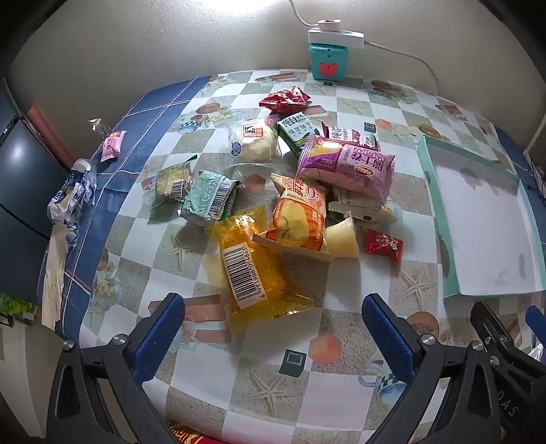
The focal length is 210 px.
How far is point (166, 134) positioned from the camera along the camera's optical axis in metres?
0.335

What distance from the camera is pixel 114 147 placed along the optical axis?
0.320m

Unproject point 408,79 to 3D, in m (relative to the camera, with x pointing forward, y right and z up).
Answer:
(0.322, 0.334, 0.381)

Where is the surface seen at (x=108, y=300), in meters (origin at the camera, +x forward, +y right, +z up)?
(0.208, -0.221, -0.088)

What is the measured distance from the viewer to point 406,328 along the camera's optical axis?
0.067m

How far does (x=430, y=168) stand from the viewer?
207 millimetres

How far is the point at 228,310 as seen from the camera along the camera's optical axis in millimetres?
192

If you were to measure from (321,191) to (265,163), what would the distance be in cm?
8.6

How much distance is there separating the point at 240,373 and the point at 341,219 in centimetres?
18.7

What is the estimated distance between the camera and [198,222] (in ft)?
0.730

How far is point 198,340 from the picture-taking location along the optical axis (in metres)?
0.181

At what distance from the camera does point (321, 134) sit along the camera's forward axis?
0.275 meters

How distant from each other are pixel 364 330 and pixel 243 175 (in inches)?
8.91

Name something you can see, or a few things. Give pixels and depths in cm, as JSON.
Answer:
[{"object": "yellow packet", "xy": [252, 269], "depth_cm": 16.7}, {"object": "purple packet", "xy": [347, 167], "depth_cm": 18.2}]

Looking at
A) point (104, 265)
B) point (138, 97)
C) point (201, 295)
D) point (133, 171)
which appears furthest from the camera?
point (138, 97)

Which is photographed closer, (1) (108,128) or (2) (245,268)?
(2) (245,268)

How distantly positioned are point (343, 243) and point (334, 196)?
6.4 centimetres

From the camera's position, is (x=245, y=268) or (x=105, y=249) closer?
(x=245, y=268)
